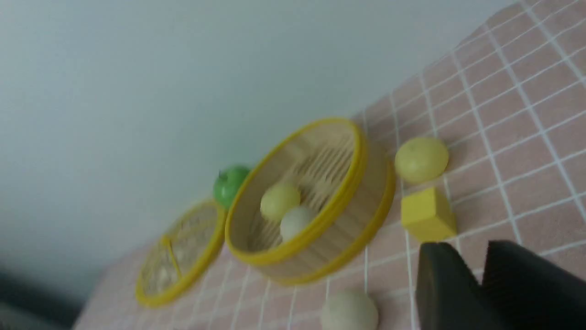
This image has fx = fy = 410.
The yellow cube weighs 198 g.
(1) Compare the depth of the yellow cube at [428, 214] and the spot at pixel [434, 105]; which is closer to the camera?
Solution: the yellow cube at [428, 214]
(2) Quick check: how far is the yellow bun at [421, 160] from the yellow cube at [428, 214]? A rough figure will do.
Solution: around 8 centimeters
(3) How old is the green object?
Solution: Can't tell from the photo
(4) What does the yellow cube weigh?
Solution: 198 g
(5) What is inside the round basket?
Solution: Two pale, round bun-like things
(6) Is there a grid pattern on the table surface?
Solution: Yes, it has a grid pattern
